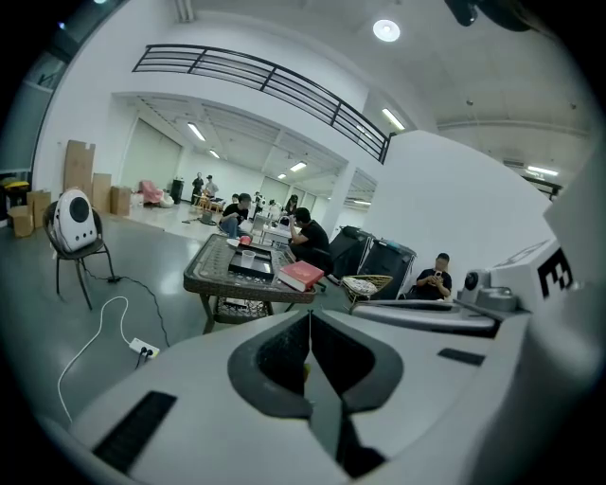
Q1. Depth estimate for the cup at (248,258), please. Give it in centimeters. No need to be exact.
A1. 67 cm

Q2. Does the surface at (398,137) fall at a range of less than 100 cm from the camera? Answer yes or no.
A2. no

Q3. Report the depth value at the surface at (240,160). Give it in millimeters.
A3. 4423 mm

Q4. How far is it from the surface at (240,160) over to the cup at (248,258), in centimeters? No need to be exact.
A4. 520 cm

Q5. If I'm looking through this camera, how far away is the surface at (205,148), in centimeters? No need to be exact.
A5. 408 cm

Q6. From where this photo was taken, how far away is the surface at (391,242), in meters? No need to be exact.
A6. 1.72 m

